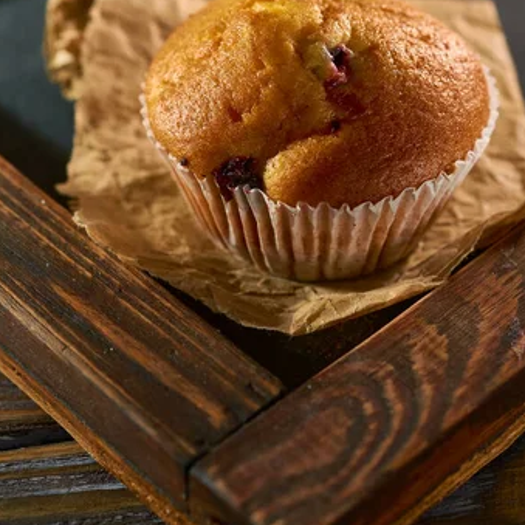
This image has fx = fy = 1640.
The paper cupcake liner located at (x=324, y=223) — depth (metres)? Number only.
0.345
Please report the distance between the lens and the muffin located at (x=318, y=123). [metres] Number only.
0.341
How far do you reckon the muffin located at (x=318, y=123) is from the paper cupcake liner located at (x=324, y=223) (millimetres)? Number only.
22
